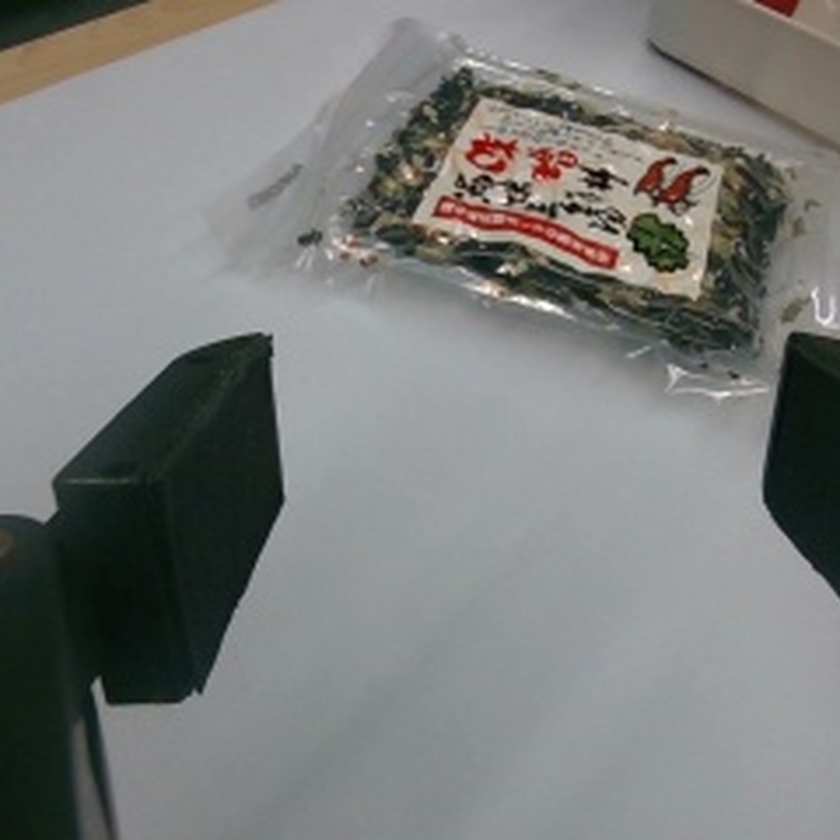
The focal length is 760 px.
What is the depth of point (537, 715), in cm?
21.5
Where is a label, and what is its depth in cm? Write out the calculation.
Pixel: (547, 183)
Opposite edges: (444, 159), (707, 232)
Size in the image = √((707 - 444)² + (232 - 159)²) = 273 px
Physical size ≈ 11.8 cm
Depth = focal length · physical size / size in the image = 760 · 11.8 / 273 = 32.8 cm
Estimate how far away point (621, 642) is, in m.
0.230
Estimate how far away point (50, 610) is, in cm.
6.3
